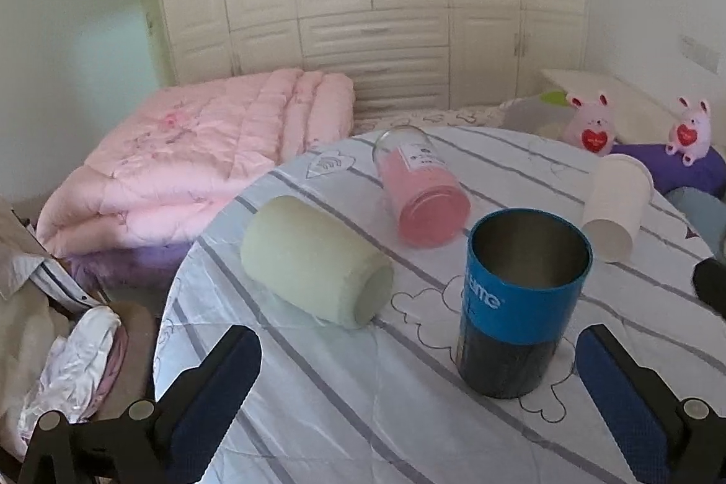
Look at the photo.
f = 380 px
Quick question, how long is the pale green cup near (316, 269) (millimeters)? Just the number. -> 118
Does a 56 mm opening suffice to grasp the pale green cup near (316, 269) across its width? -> no
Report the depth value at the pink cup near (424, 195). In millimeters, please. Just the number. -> 317
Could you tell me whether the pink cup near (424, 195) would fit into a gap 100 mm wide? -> yes
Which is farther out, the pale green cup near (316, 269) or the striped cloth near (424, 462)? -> pale green cup
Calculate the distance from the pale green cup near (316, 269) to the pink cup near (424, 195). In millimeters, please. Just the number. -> 113
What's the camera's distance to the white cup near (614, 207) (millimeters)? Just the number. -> 301
